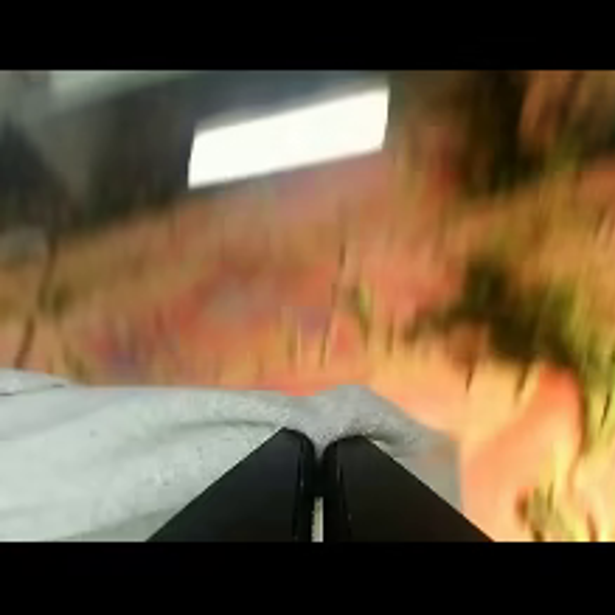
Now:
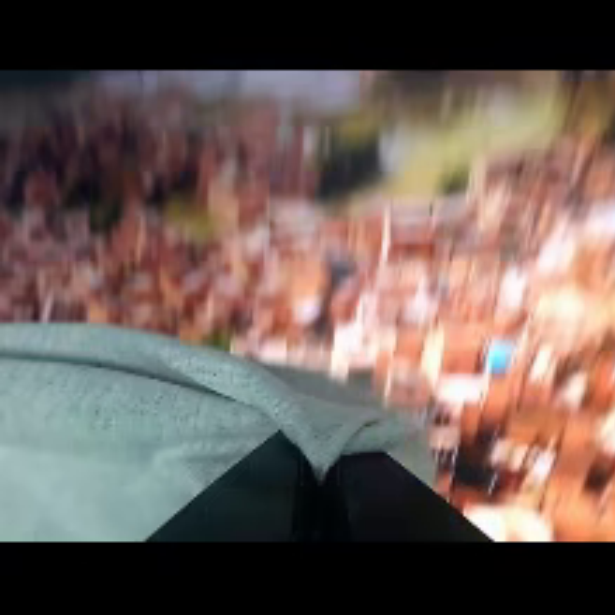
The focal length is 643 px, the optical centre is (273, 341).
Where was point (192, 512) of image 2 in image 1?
on the gripper
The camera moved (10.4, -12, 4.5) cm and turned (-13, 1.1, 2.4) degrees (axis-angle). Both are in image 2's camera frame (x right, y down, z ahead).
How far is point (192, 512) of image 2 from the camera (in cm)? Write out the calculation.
Same point in image 1: it moves with the camera, so can't triangulate
Depth by eye ≈ 10.9 cm
